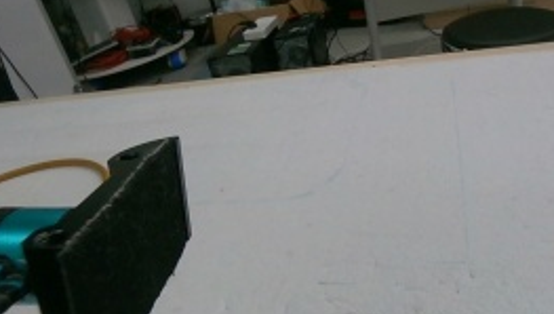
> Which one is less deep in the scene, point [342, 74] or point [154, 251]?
Point [154, 251].
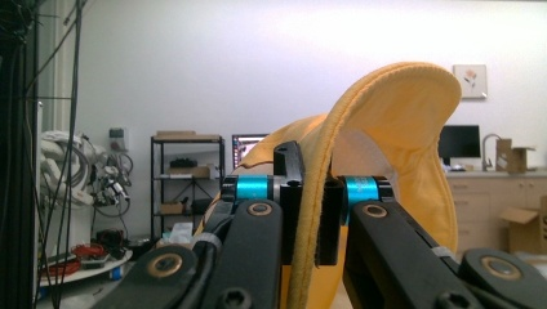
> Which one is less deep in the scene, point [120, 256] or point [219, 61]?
Point [120, 256].
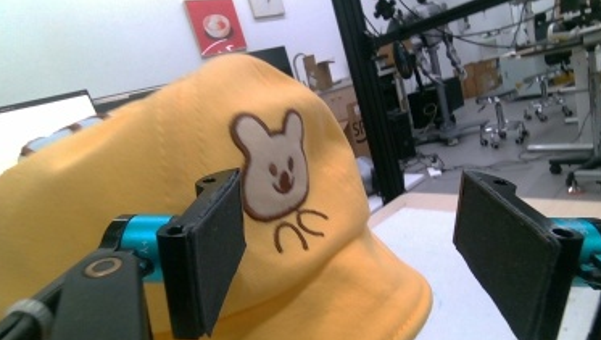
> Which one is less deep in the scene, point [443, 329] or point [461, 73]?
Point [443, 329].
